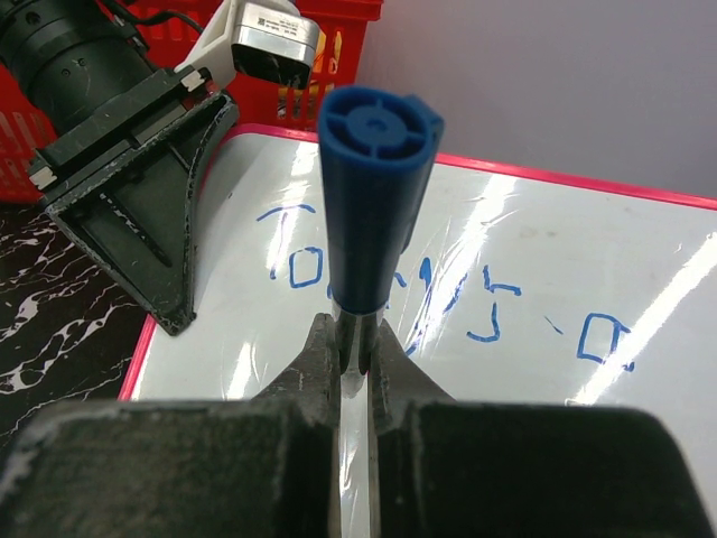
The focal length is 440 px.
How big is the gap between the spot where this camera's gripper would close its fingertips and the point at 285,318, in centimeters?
9.9

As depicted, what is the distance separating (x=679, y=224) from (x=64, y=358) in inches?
16.87

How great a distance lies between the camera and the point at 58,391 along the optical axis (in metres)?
0.31

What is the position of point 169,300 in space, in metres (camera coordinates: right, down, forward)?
(-0.097, 0.014, 0.219)

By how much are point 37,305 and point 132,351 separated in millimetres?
104

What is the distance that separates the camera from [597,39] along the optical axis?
1.658 feet

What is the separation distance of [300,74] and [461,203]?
0.11 meters

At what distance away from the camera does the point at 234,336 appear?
23.7cm

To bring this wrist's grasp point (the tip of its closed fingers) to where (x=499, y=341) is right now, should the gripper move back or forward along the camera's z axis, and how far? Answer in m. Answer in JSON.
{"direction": "forward", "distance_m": 0.061}

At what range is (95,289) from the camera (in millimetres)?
395

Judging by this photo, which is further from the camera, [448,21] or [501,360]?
[448,21]

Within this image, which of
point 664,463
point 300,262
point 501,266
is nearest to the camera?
point 664,463

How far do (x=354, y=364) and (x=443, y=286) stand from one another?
10.7 centimetres

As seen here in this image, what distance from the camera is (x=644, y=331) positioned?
0.719 ft

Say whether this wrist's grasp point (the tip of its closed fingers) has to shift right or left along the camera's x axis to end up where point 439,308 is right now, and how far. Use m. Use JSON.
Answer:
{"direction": "right", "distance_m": 0.039}

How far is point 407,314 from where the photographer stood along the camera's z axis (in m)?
0.21

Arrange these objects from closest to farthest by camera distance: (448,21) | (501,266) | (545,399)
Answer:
(545,399), (501,266), (448,21)

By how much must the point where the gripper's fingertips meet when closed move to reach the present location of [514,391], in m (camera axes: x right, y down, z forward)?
(0.072, 0.035, 0.052)

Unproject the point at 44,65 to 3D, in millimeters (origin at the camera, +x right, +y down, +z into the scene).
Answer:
(-148, -97, 202)

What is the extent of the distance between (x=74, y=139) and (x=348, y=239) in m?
0.20

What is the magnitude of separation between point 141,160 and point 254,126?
9.6 cm

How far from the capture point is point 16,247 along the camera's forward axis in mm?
426

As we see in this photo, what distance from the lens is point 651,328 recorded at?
0.722 feet

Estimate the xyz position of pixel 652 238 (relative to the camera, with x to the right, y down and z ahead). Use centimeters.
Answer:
(15.9, -2.0, 23.9)

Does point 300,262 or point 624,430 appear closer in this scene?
point 624,430

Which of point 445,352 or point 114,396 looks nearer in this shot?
point 445,352

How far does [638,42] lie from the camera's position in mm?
488
